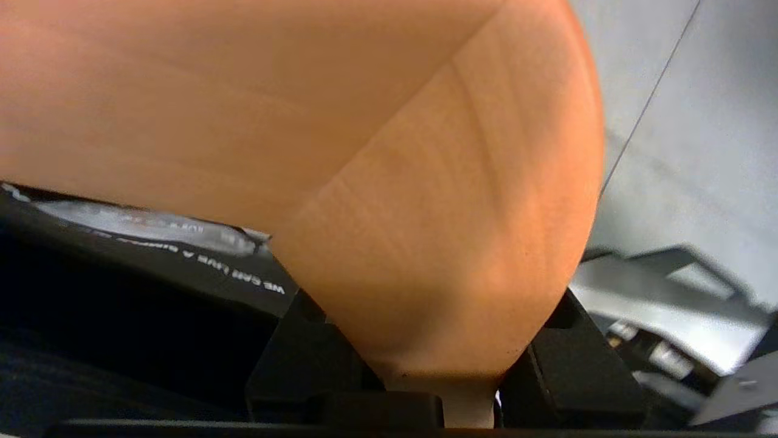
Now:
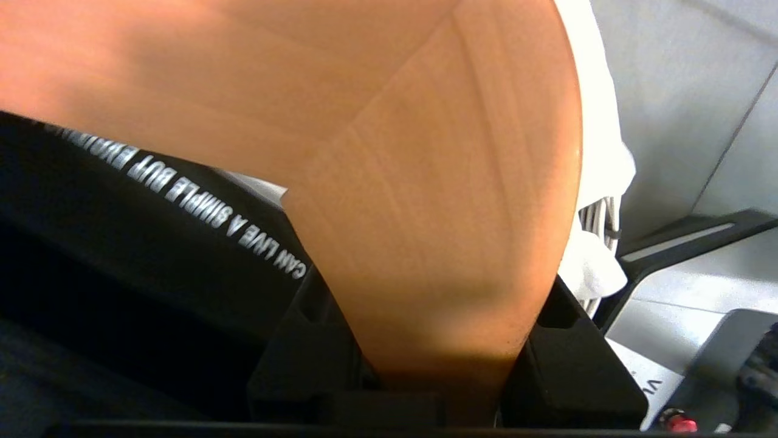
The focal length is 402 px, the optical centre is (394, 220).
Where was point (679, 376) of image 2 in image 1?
hidden
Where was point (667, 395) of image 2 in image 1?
hidden
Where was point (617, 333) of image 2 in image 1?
hidden
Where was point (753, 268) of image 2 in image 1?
[605, 282]
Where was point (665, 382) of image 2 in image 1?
hidden
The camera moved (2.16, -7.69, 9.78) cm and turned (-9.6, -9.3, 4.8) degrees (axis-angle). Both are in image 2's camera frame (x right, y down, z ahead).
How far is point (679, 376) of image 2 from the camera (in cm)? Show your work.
Match in image 1: hidden, so can't triangulate
Depth ≈ 40.7 cm
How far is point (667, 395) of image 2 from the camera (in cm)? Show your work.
Match in image 1: hidden, so can't triangulate
Depth ≈ 41.1 cm
